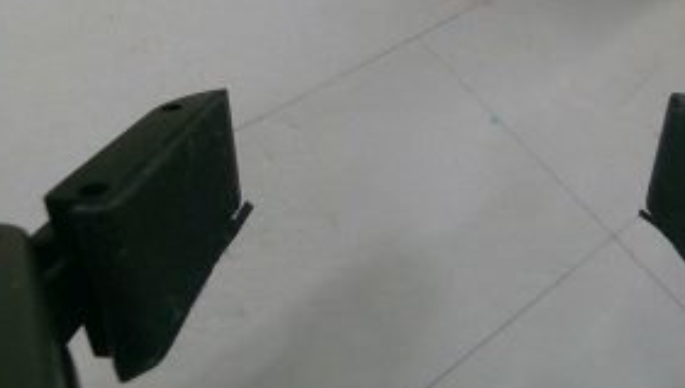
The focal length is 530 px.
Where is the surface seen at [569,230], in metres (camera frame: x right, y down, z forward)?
(0.064, 0.010, 0.143)

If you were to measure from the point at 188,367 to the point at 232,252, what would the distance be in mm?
30

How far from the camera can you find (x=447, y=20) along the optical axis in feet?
0.60

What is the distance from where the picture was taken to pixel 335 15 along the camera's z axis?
0.615 ft

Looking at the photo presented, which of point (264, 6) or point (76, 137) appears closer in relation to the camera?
point (76, 137)

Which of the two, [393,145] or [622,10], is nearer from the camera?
[393,145]

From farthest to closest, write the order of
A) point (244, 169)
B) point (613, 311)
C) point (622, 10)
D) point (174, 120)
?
point (622, 10) > point (244, 169) > point (613, 311) > point (174, 120)

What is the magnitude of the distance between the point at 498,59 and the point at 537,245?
0.224 feet

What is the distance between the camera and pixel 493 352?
0.13m

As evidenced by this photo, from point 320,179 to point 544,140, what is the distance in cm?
7.0

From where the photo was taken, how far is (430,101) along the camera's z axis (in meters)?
0.17

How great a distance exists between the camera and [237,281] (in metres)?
0.14

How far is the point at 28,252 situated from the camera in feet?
0.23

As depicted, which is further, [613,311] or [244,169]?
[244,169]

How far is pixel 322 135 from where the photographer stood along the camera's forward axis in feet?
0.54

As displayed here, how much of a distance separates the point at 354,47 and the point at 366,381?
0.11m

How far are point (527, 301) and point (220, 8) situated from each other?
0.14m

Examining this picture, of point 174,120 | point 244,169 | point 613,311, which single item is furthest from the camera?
point 244,169

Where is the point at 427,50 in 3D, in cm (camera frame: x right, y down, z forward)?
(2.9, -4.9, 17.8)

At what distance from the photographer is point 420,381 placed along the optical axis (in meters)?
0.13

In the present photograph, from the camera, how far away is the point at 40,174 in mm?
164

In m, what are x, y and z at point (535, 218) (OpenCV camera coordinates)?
(0.055, 0.007, 0.146)
